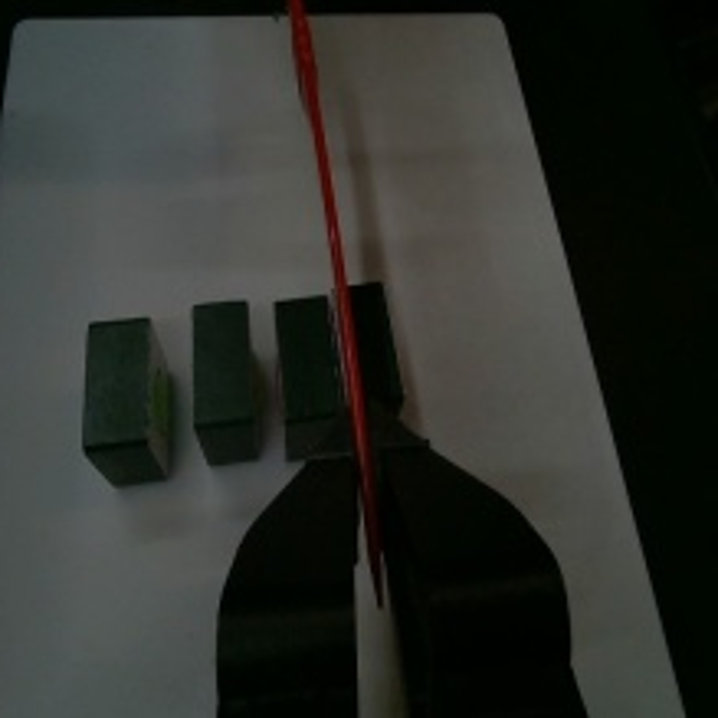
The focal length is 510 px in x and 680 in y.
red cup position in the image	Not in view
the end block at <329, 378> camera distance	17.4 centimetres
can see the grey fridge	No
